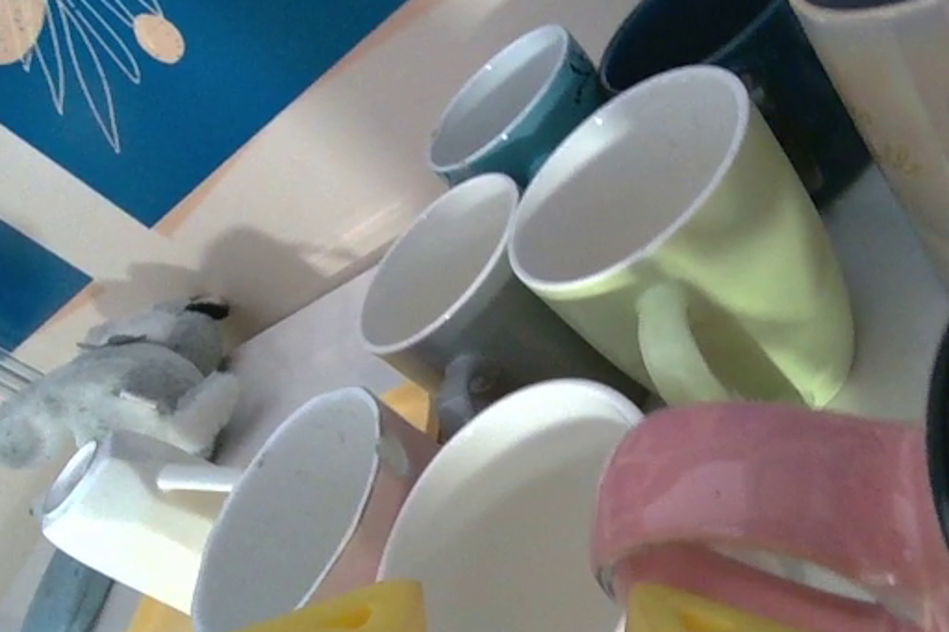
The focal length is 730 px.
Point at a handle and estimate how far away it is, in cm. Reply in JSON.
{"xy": [178, 477], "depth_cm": 38.7}
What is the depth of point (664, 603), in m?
0.08
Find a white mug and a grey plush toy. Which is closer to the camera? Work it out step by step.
White mug: pixel (549, 438), depth: about 18.2 cm
Grey plush toy: pixel (145, 375), depth: about 54.2 cm
Compare the depths: 18.2 < 54.2
Closer: white mug
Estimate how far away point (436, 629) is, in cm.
17.0
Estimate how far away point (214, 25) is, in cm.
48.8
